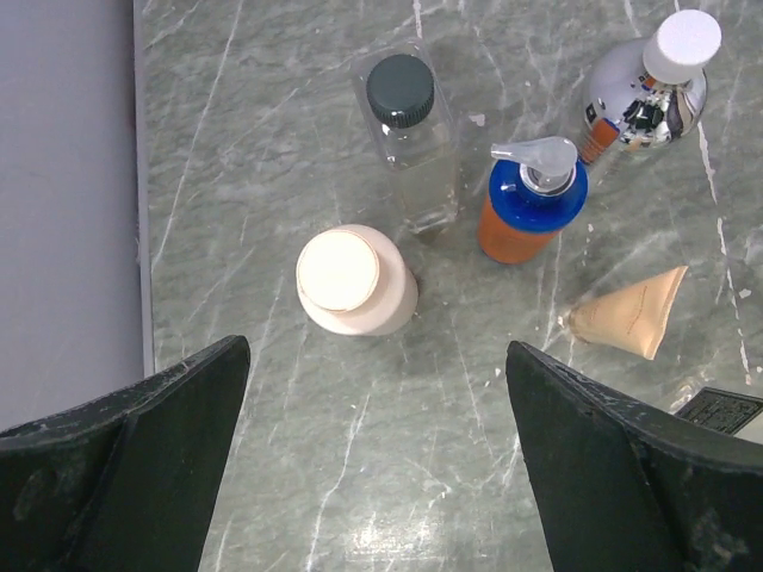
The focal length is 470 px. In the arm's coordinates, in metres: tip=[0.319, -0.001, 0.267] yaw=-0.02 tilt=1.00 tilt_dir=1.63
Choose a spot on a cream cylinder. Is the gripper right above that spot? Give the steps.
Cream cylinder: at (355, 285)
Where the gripper would land: (422, 348)
Gap right in the picture ≈ -0.029 m
Gap up in the picture ≈ 0.034 m
Picture right, in the arm's axes = (cos(yaw), sin(yaw)) = (cos(-0.02), sin(-0.02)) = (1.000, -0.020)
Picture up, in the arm's axes = (-sin(yaw), cos(yaw)) = (0.020, 1.000)
Move = gap right × picture right + gap up × picture up = -0.029 × (1.000, -0.020) + 0.034 × (0.020, 1.000) = (-0.028, 0.035) m
New position = tip + move = (0.319, -0.001) + (-0.028, 0.035) = (0.291, 0.034) m
Length of the move = √((-0.028)² + 0.035²) = 0.045 m
Lined up (within 0.02 m)? 0.045 ≥ 0.02, so no
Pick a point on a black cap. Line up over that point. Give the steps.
Black cap: at (401, 82)
Where the gripper would land: (422, 348)
Gap right in the picture ≈ -0.001 m
Gap up in the picture ≈ 0.134 m
Picture right, in the arm's axes = (cos(yaw), sin(yaw)) = (cos(-0.02), sin(-0.02)) = (1.000, -0.020)
Picture up, in the arm's axes = (-sin(yaw), cos(yaw)) = (0.020, 1.000)
Move = gap right × picture right + gap up × picture up = -0.001 × (1.000, -0.020) + 0.134 × (0.020, 1.000) = (0.002, 0.134) m
New position = tip + move = (0.319, -0.001) + (0.002, 0.134) = (0.321, 0.133) m
Length of the move = √(0.002² + 0.134²) = 0.134 m
Lined up to begin with (within 0.02 m)? 0.134 ≥ 0.02, so no
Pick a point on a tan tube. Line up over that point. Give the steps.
Tan tube: at (626, 318)
Where the gripper would land: (422, 348)
Gap right in the picture ≈ 0.127 m
Gap up in the picture ≈ 0.018 m
Picture right, in the arm's axes = (cos(yaw), sin(yaw)) = (cos(-0.02), sin(-0.02)) = (1.000, -0.020)
Picture up, in the arm's axes = (-sin(yaw), cos(yaw)) = (0.020, 1.000)
Move = gap right × picture right + gap up × picture up = 0.127 × (1.000, -0.020) + 0.018 × (0.020, 1.000) = (0.127, 0.015) m
New position = tip + move = (0.319, -0.001) + (0.127, 0.015) = (0.446, 0.014) m
Length of the move = √(0.127² + 0.015²) = 0.128 m
Lined up to begin with (within 0.02 m)? 0.128 ≥ 0.02, so no
